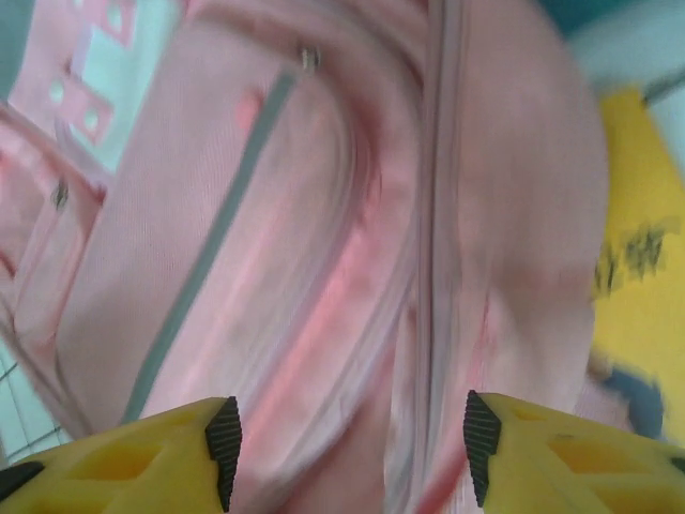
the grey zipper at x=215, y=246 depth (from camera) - 18.9 cm
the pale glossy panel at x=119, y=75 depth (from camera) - 23.5 cm
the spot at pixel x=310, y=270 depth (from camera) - 16.6 cm
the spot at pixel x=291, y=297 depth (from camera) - 16.9 cm
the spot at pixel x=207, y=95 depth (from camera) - 19.2 cm
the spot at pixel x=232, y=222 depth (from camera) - 18.3 cm
